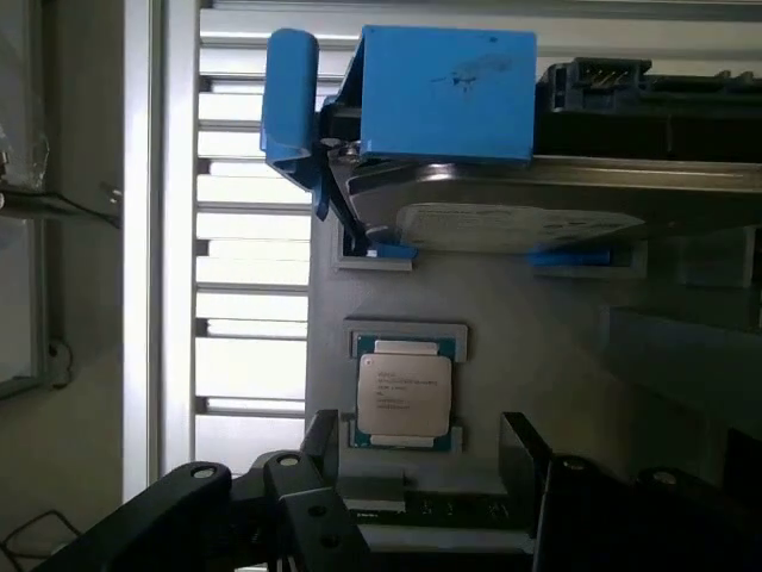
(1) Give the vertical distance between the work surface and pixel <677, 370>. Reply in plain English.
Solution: Its height is 5.5 cm.
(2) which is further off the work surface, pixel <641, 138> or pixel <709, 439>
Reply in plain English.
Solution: It's pixel <641, 138>.
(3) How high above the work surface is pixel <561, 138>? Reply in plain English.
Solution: Its height is 14.9 cm.
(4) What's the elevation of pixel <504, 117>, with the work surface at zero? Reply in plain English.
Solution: It's 15.7 cm up.
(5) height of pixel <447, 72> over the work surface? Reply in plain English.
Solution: Its height is 15.7 cm.
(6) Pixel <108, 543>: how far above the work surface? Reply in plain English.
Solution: It's 16.2 cm up.
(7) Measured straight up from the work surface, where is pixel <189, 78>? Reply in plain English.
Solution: It's 0.0 cm up.
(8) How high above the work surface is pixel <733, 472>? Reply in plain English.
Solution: It's 2.1 cm up.
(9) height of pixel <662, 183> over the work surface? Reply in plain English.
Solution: Its height is 14.6 cm.
